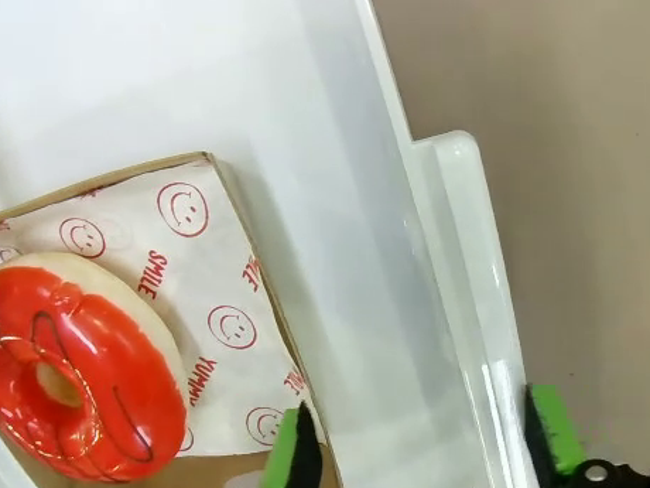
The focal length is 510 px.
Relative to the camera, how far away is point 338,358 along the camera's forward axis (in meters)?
0.19

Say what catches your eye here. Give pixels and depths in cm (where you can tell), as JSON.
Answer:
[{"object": "cardboard tray", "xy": [259, 290]}, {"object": "red-glazed donut", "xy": [74, 365], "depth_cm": 15.9}]

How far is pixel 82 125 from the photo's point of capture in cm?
16.3

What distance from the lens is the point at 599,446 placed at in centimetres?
18.4

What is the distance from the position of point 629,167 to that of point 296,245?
115 mm

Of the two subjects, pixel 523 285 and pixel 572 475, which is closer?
pixel 572 475

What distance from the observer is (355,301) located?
0.18 meters

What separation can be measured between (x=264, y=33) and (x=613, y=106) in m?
0.11

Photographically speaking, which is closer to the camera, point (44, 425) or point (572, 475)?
point (572, 475)

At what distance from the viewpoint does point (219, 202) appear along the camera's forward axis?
16.3 centimetres

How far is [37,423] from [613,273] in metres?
0.22

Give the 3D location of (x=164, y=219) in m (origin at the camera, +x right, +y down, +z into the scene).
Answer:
(-0.054, -0.008, 0.166)

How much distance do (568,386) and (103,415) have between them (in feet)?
0.56

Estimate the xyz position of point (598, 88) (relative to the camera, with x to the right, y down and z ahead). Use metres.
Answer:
(0.082, -0.048, 0.136)

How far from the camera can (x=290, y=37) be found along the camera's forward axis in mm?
149

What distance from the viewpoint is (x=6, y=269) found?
16.3cm

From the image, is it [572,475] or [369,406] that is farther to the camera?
[369,406]

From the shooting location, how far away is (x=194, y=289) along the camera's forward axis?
0.574ft
